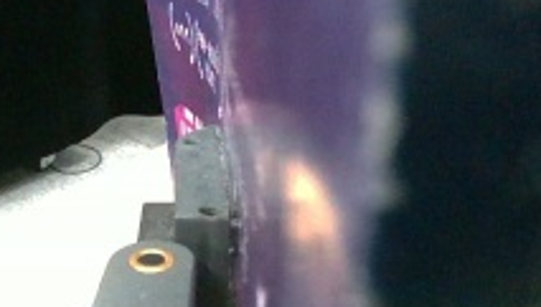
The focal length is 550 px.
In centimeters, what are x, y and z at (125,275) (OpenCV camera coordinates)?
(-1.9, 1.6, 7.0)

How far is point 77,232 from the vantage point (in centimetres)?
52.8

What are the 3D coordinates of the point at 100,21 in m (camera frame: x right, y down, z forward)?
(-0.511, -0.396, 1.593)

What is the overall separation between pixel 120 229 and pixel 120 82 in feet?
4.26

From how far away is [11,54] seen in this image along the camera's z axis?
141.3 cm

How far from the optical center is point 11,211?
163.1 centimetres

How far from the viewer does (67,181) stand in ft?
5.88

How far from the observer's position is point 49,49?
1501 millimetres

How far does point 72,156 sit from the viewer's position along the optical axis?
192.5 centimetres

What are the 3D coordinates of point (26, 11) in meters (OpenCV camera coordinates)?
(-0.655, -0.383, 1.398)

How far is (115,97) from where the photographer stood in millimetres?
1764

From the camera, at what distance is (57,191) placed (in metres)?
1.73

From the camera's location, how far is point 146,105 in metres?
1.86
